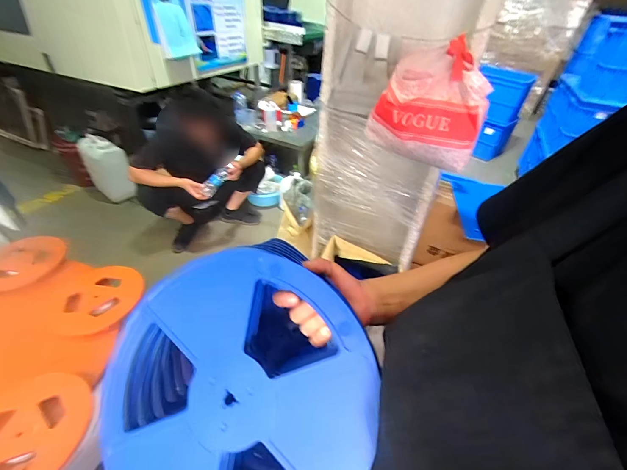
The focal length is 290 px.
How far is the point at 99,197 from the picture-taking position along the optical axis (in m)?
2.375

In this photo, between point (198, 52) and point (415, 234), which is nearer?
point (415, 234)

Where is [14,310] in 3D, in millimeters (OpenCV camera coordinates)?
(-920, 233, 901)

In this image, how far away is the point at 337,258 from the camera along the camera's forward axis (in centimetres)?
126.7

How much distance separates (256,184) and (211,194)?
18.48 inches

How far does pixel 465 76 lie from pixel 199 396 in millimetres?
882

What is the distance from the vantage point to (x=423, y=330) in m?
0.261

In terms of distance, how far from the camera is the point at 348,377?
305 millimetres

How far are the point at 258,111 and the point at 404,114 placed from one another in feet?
6.371

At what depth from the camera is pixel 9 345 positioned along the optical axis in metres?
0.826

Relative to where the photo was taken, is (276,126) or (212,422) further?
(276,126)

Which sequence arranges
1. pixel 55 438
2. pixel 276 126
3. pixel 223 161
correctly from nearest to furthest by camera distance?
pixel 55 438 < pixel 223 161 < pixel 276 126

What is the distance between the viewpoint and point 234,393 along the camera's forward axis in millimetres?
321

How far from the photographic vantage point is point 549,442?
14.1cm

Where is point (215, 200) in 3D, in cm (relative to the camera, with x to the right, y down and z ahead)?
(-68.8, -24.4, 204.5)

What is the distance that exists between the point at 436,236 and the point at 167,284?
4.477 feet

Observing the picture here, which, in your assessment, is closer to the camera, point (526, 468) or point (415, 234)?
point (526, 468)

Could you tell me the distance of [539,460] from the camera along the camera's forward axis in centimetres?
14.2

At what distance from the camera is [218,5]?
226.6cm

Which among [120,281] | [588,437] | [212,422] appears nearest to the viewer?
[588,437]

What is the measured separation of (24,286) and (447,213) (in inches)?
64.45

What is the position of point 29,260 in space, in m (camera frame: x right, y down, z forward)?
(-1.026, 0.091, 1.059)

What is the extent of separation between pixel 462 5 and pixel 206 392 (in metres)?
1.144
